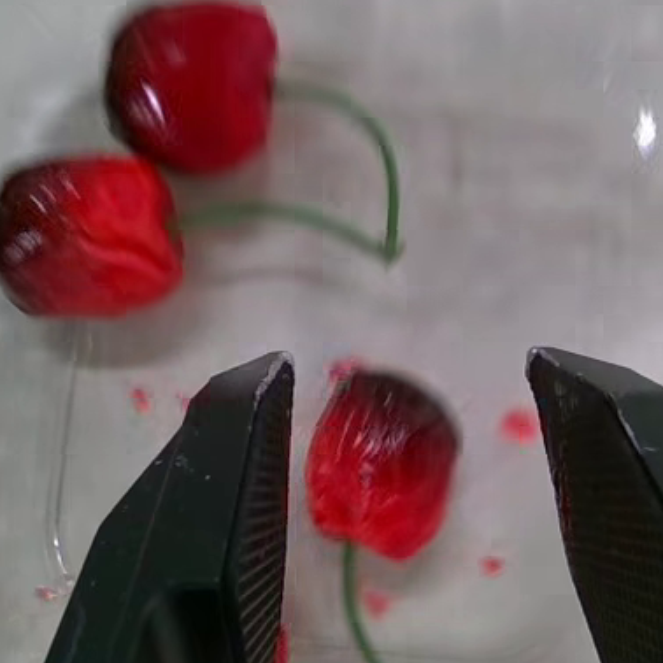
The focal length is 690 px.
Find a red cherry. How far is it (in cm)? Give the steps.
Pixel: (83, 244)
Opposite edges: (84, 158), (84, 316)
Span in the image = 316 − 158 = 158 px
True span ≈ 2.8 cm
Depth = focal length × true span / span in the image = 690 × 2.8 / 158 = 12.2 cm
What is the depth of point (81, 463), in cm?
12.8
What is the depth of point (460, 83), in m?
0.13
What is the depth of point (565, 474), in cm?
9.7
